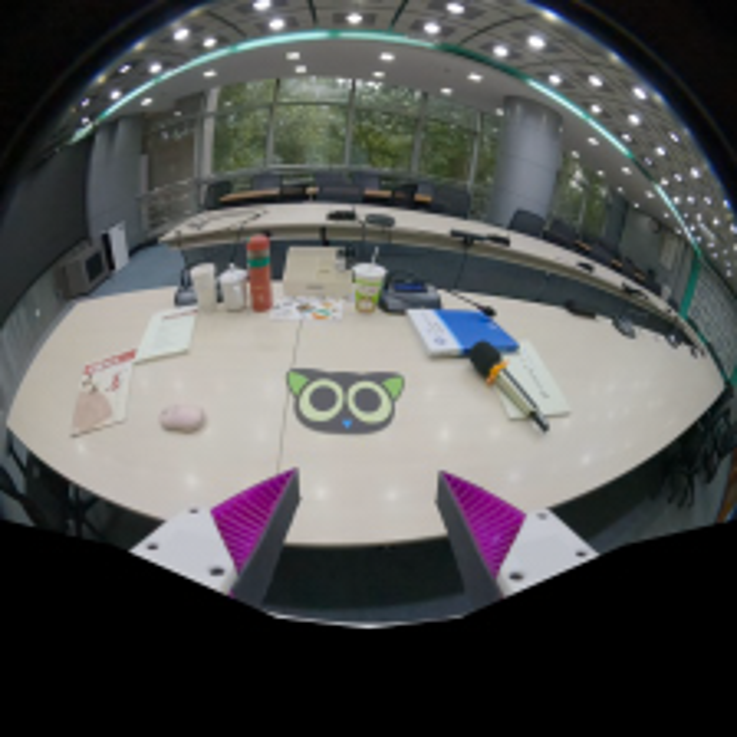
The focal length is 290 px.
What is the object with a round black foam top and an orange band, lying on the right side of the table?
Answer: It looks like a handheld microphone with a foam cover.
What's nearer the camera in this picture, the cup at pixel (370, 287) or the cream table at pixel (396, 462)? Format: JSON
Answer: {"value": "cream table"}
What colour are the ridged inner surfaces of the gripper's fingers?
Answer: They are bright purple or magenta.
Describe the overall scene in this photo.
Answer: A gripper is facing a pale table in a large meeting room, with papers, drink containers and other small items spread across the tabletop. Behind it are more long tables and chairs, with tall windows looking out on trees. Many small lights shine from the ceiling.
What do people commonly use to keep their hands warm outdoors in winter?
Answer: Gloves or mittens
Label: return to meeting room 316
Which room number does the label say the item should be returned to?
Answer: Room 316
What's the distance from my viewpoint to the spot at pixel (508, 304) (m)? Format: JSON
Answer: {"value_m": 1.045}
